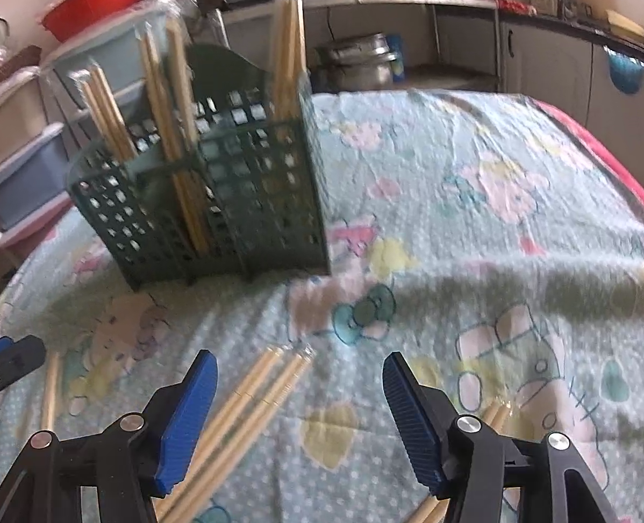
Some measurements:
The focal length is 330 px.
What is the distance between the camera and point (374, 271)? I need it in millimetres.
The camera is 203 mm from point (374, 271).
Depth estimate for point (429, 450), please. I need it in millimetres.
69 mm or so.
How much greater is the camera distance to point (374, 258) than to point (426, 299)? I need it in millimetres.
I'd say 32 mm.
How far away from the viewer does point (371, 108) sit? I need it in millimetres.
Somewhere near 460 mm.
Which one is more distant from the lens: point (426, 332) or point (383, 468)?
Point (426, 332).
